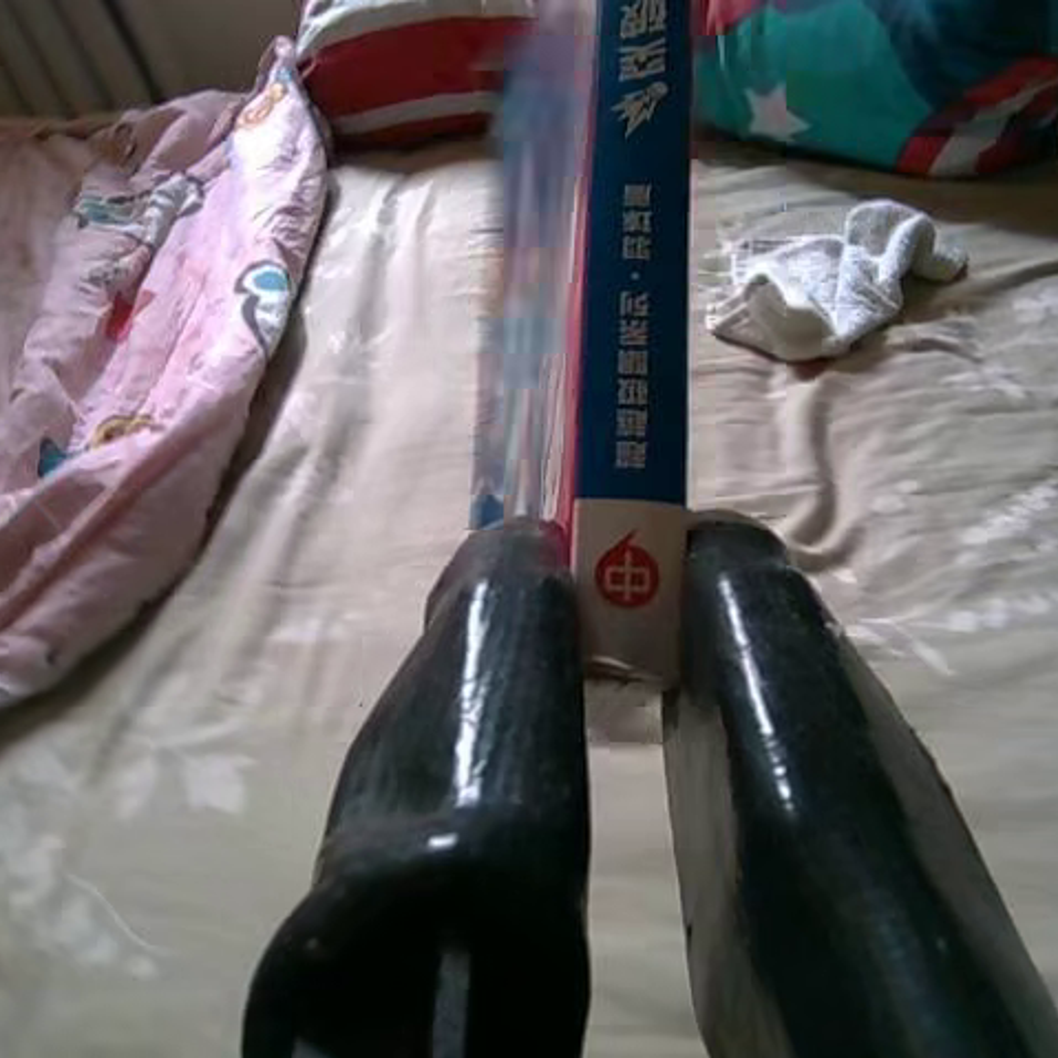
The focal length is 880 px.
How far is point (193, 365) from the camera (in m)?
0.670
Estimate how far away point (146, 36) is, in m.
1.383
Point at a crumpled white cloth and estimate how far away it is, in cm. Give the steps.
Location: (833, 274)
Edges: (728, 338), (922, 212)
Apparent span = √((922 − 728)² + (338 − 212)²) = 231 px
Real span ≈ 17.8 cm
Depth = focal length × real span / apparent span = 880 × 17.8 / 231 = 67.8 cm
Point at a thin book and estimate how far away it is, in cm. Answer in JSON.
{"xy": [630, 266], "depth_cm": 9.2}
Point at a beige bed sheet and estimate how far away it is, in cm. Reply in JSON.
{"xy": [1019, 575], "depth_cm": 44.8}
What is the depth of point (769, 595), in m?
0.074
